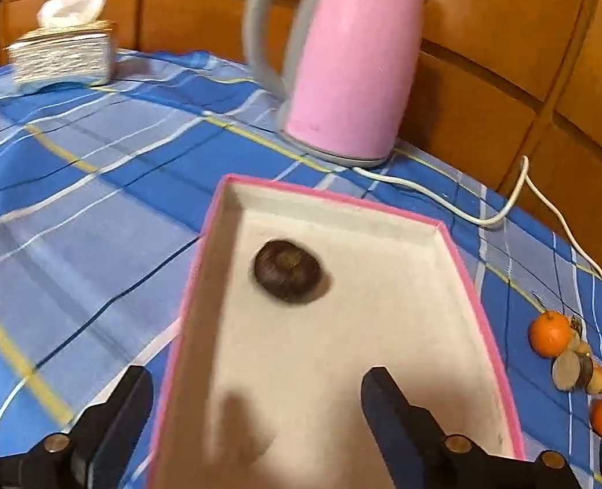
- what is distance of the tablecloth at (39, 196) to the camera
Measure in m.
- 0.247 m
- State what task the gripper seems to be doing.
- It seems to be picking up or placing a round dark brown item in a tray.
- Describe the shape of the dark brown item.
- Round and slightly flattened
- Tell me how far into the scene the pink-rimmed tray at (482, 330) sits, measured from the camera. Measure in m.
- 0.219 m
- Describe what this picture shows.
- A two-fingered gripper is over a white, pink-rimmed tray holding a round dark brown item, on a table with a blue plaid cloth, a pink pitcher-like appliance, a tissue box and some small orange and brown items.
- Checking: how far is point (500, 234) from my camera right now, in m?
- 0.399 m
